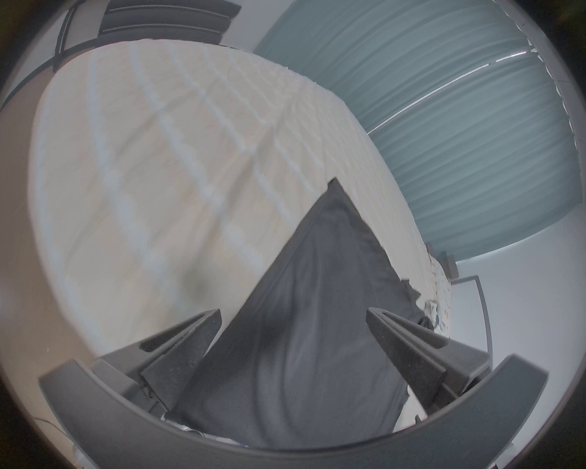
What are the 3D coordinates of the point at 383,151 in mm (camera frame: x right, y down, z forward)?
(824, -749, 1223)

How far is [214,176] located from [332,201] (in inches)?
7.35

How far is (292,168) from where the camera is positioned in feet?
0.79

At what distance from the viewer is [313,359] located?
15.3 centimetres

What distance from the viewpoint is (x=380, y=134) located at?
1.15 m

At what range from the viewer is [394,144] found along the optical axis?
3.719 ft

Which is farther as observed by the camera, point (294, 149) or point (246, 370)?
point (294, 149)

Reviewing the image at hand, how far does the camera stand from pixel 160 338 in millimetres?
52

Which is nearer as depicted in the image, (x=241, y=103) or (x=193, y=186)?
(x=193, y=186)

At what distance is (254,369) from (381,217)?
0.50 meters

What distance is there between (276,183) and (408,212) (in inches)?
45.22

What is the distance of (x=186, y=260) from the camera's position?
0.367 feet

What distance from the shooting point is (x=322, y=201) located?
24.9 centimetres

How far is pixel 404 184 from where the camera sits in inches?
49.87

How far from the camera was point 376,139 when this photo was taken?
1196mm

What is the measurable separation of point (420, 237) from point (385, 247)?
102.8 centimetres

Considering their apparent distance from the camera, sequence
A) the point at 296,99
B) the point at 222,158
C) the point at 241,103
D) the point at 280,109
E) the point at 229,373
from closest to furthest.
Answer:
the point at 229,373
the point at 222,158
the point at 241,103
the point at 280,109
the point at 296,99

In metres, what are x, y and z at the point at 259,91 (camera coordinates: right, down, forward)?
(-0.069, -0.303, 0.263)

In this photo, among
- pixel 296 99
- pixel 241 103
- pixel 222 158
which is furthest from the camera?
pixel 296 99

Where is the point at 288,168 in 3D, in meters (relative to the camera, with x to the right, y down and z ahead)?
(-0.006, -0.102, 0.234)

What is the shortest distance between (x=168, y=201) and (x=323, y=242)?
0.19 m

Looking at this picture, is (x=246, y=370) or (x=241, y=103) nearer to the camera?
(x=246, y=370)

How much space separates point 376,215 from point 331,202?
0.25 m
